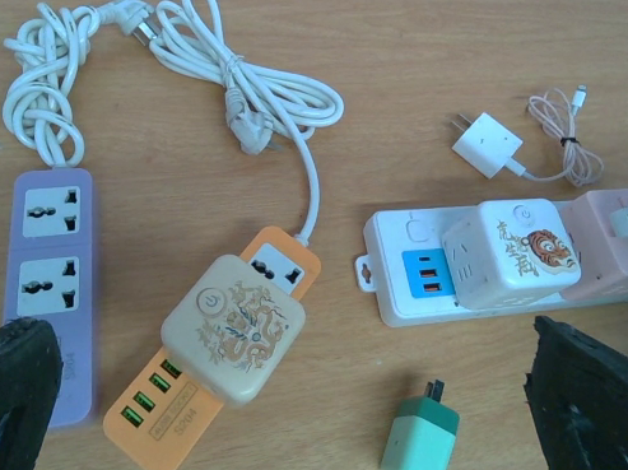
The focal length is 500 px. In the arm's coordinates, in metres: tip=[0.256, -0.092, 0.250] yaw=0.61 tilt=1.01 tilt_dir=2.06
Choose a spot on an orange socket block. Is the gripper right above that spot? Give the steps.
Orange socket block: at (166, 410)
Going straight down, the gripper lands at: (215, 433)
Error right in the picture ≈ -0.029 m
Error up in the picture ≈ 0.008 m
Picture right, in the arm's axes = (cos(yaw), sin(yaw)) = (cos(0.61), sin(0.61)) = (0.820, 0.573)
Picture up, in the arm's axes = (-sin(yaw), cos(yaw)) = (-0.573, 0.820)
Move = error right × picture right + error up × picture up = -0.029 × (0.820, 0.573) + 0.008 × (-0.573, 0.820) = (-0.028, -0.010) m
Target = tip + move = (0.256, -0.092) + (-0.028, -0.010) = (0.228, -0.102) m
Length of the move = √((-0.028)² + (-0.010)²) = 0.030 m
Lined up (within 0.02 m)? 0.030 ≥ 0.02, so no
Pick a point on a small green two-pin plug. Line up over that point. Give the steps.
Small green two-pin plug: at (426, 424)
Going straight down, the gripper lands at: (215, 433)
Error right in the picture ≈ 0.118 m
Error up in the picture ≈ 0.004 m
Picture right, in the arm's axes = (cos(yaw), sin(yaw)) = (cos(0.61), sin(0.61)) = (0.820, 0.573)
Picture up, in the arm's axes = (-sin(yaw), cos(yaw)) = (-0.573, 0.820)
Move = error right × picture right + error up × picture up = 0.118 × (0.820, 0.573) + 0.004 × (-0.573, 0.820) = (0.094, 0.071) m
Target = tip + move = (0.256, -0.092) + (0.094, 0.071) = (0.350, -0.021) m
Length of the move = √(0.094² + 0.071²) = 0.118 m
Lined up before moving (within 0.02 m)? 0.118 ≥ 0.02, so no
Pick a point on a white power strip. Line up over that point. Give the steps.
White power strip: at (395, 232)
Going straight down, the gripper lands at: (215, 433)
Error right in the picture ≈ 0.115 m
Error up in the picture ≈ 0.128 m
Picture right, in the arm's axes = (cos(yaw), sin(yaw)) = (cos(0.61), sin(0.61)) = (0.820, 0.573)
Picture up, in the arm's axes = (-sin(yaw), cos(yaw)) = (-0.573, 0.820)
Move = error right × picture right + error up × picture up = 0.115 × (0.820, 0.573) + 0.128 × (-0.573, 0.820) = (0.021, 0.171) m
Target = tip + move = (0.256, -0.092) + (0.021, 0.171) = (0.277, 0.079) m
Length of the move = √(0.021² + 0.171²) = 0.172 m
Lined up before moving (within 0.02 m)? 0.172 ≥ 0.02, so no
